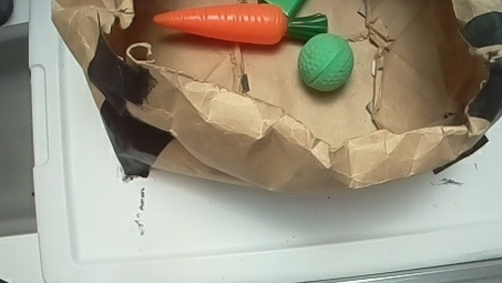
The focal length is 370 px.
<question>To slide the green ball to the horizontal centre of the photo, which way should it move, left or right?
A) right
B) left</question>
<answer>B) left</answer>
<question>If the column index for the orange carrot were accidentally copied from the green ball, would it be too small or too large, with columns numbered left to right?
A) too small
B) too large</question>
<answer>B) too large</answer>
